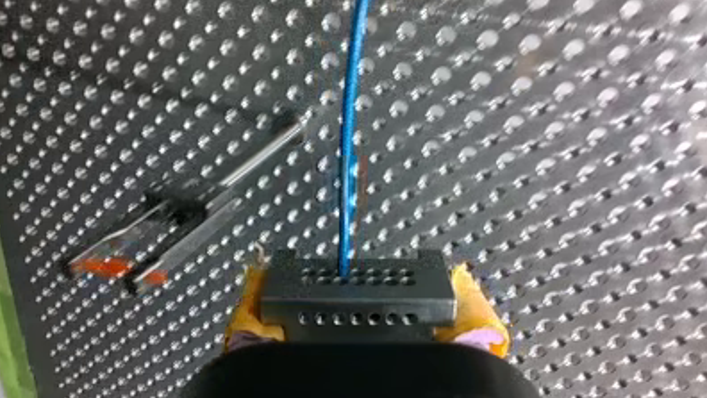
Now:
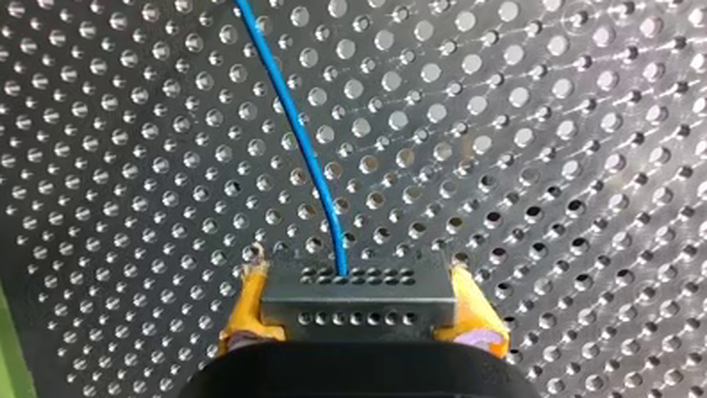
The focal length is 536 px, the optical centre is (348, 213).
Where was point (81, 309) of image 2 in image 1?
[66, 318]
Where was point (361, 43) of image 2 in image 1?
[306, 244]
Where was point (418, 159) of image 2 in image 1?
hidden
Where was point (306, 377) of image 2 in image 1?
on the gripper
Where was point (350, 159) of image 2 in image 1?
hidden
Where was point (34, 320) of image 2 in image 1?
[30, 311]
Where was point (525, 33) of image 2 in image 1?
hidden
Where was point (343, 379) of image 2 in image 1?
on the gripper
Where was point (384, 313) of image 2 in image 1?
moved
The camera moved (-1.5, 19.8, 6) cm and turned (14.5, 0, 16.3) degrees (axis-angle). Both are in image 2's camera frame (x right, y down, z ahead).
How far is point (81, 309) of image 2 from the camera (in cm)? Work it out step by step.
Same point in image 1: (66, 318)
Lens distortion: small
With the camera's turn undone = (66, 318) rotated by (-14.5, 0, -16.3) degrees = (101, 555)
Disparity in y = 555 - 309 = 246 px
Pixels from centre = 555 - 213 = 342 px
Depth = (focal length × move down - pixels from centre × move ahead) / disparity = (536 × 19.8 - 342 × 6) / 246 = (10612.8 - 2052) / 246 = 8560.8 / 246 = 34.8 cm
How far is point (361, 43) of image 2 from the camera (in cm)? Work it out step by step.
Same point in image 1: (306, 244)
Lens distortion: small
With the camera's turn undone = (306, 244) rotated by (-14.5, 0, -16.3) degrees = (335, 395)
Disparity in y = 395 - 43 = 352 px
Pixels from centre = 395 - 213 = 182 px
Depth = (focal length × move down - pixels from centre × move ahead) / disparity = (536 × 19.8 - 182 × 6) / 352 = (10612.8 - 1092) / 352 = 9520.8 / 352 = 27.0 cm
